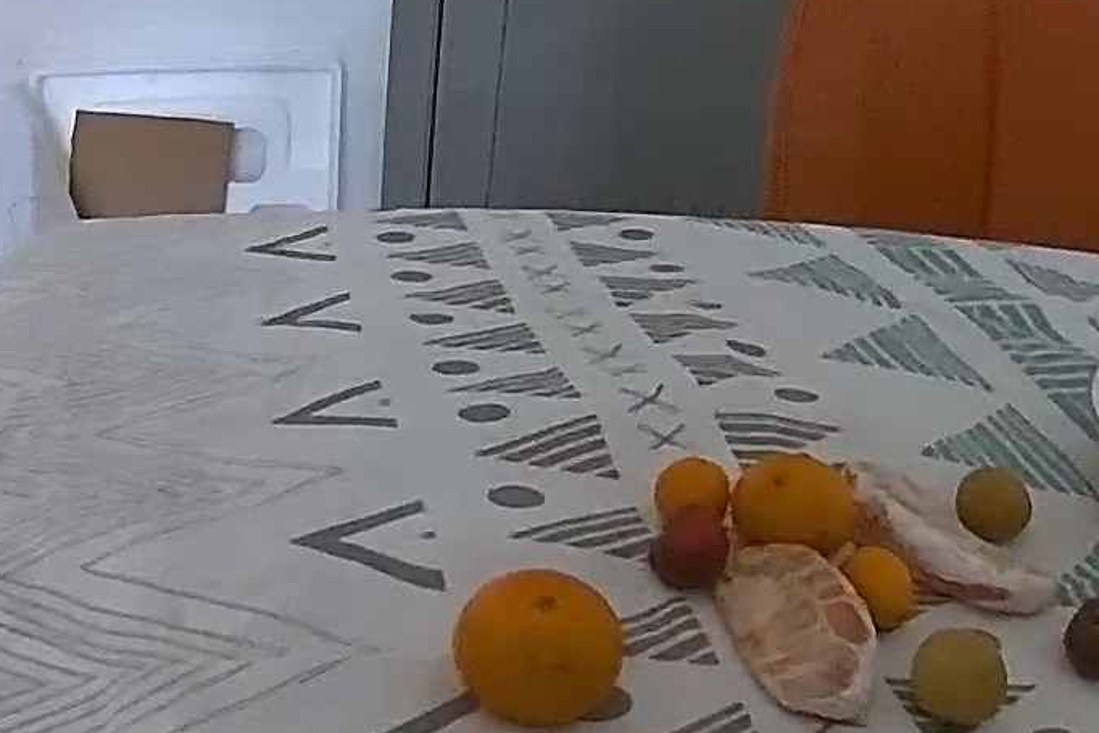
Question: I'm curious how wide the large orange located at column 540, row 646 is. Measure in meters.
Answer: 0.043

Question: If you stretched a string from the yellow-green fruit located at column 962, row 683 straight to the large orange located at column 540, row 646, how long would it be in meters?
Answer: 0.122

